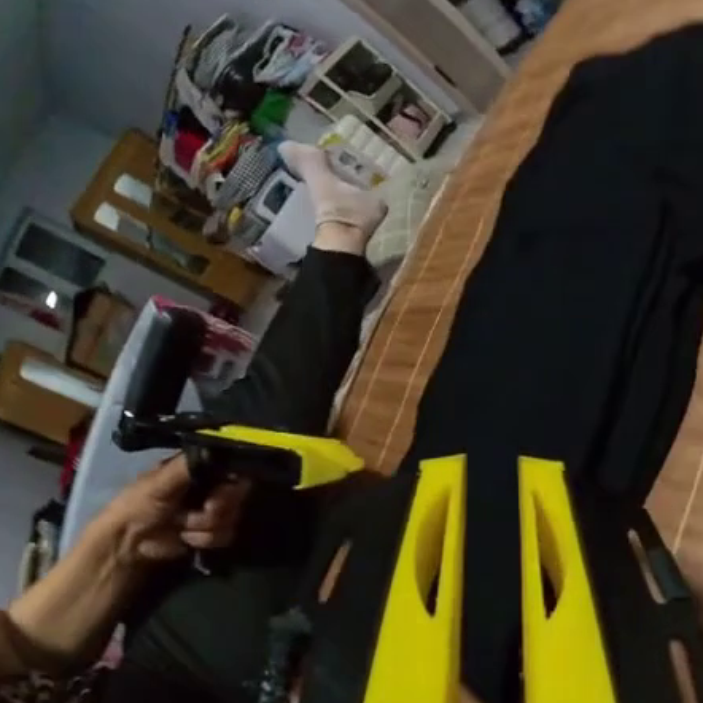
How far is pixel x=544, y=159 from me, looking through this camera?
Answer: about 46.4 cm
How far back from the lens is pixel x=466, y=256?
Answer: about 51.5 cm
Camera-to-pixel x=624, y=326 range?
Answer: about 26.0 cm
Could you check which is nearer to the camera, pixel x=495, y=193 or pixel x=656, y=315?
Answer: pixel x=656, y=315
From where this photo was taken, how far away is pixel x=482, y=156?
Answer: about 62.8 cm
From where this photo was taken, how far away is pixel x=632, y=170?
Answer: about 33.8 cm
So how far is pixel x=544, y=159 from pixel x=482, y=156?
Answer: about 17.8 cm
